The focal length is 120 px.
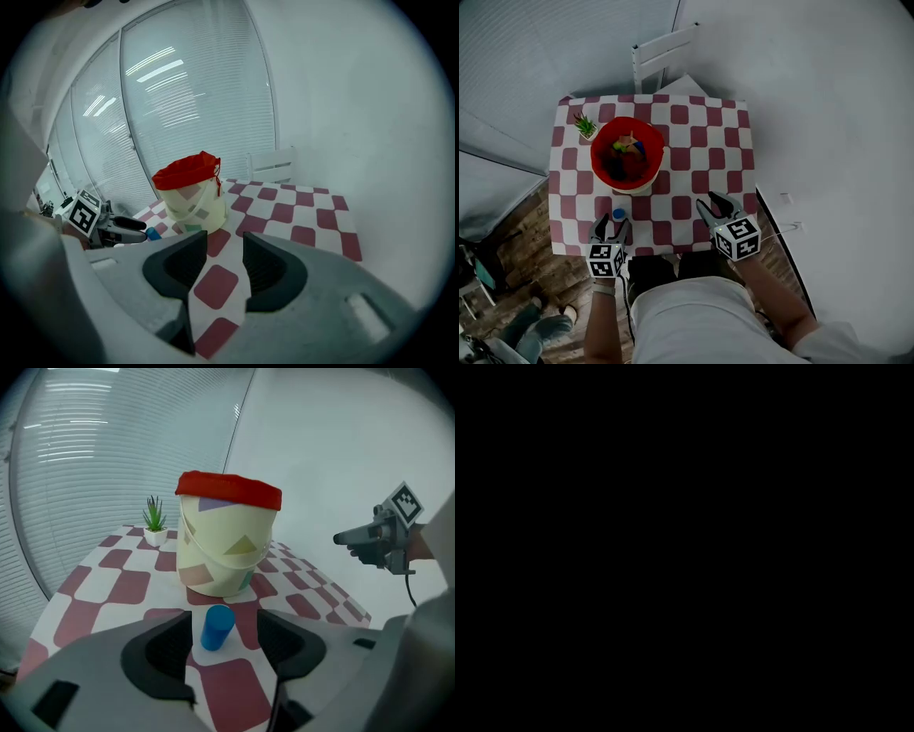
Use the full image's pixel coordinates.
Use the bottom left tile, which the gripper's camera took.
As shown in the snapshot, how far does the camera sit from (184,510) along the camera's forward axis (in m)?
0.17

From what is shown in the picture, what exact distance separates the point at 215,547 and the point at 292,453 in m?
0.90

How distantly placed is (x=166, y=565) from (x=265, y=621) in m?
0.24

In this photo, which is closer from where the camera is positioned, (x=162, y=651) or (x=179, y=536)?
(x=162, y=651)

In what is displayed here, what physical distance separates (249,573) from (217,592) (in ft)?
0.22

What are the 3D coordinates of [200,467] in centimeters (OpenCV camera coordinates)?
(-16.0, -48.6, 61.1)

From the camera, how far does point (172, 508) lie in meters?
0.61

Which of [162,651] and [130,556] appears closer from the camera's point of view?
[162,651]

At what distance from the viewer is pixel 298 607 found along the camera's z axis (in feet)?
0.74

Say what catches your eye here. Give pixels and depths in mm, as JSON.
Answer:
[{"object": "bucket", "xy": [225, 543], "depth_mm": 160}, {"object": "blue block", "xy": [217, 627], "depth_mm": 99}]

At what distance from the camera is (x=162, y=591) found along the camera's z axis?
18.4cm

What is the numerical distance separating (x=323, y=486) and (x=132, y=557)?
2.988 ft

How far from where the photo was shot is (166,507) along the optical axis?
0.58 metres

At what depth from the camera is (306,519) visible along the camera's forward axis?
628 mm

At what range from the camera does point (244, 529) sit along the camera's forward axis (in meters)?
0.16

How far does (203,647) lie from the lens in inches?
4.79

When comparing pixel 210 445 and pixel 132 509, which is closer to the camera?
pixel 132 509

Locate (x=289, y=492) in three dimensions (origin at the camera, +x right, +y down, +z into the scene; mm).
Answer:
(400, -374, 679)
